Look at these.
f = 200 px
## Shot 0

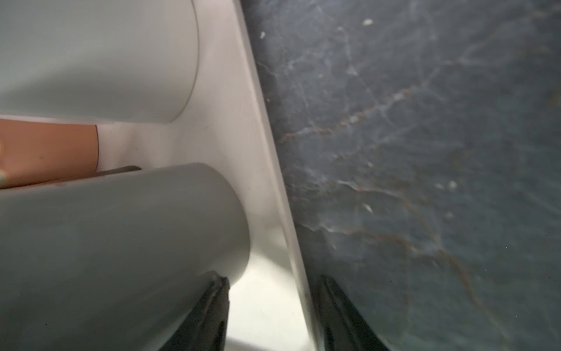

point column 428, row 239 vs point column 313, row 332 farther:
point column 313, row 332
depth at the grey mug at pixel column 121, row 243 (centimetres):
6
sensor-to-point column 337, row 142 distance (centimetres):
8
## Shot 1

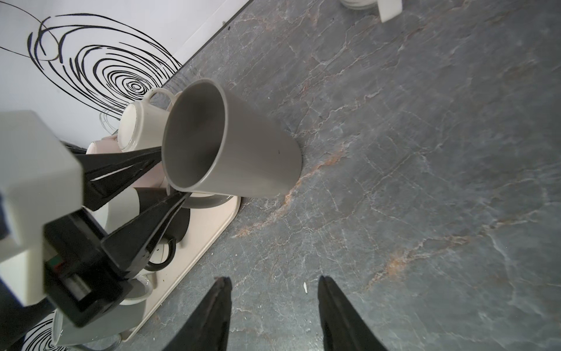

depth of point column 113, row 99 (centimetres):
52
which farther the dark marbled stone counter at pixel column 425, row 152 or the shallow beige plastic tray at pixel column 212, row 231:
shallow beige plastic tray
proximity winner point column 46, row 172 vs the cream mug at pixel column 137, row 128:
point column 46, row 172
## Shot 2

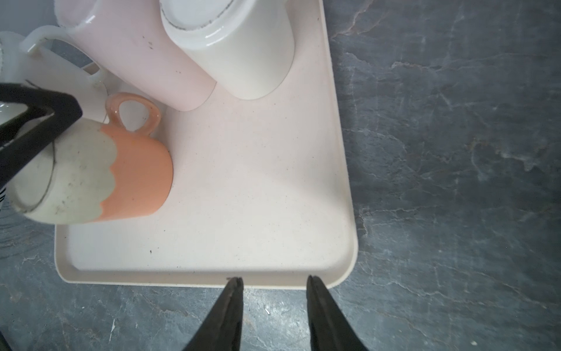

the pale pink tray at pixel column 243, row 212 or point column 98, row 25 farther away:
pale pink tray at pixel column 243, row 212
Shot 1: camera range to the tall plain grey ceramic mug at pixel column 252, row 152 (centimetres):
15
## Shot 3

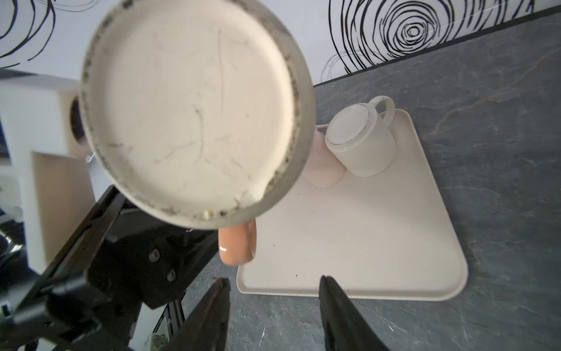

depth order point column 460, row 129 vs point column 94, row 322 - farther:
point column 460, row 129
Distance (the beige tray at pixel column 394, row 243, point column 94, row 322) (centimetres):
29
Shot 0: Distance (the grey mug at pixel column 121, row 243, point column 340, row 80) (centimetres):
10
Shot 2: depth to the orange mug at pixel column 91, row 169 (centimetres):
16
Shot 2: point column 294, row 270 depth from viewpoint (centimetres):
17
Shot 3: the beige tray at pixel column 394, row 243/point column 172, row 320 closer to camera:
beige tray at pixel column 394, row 243
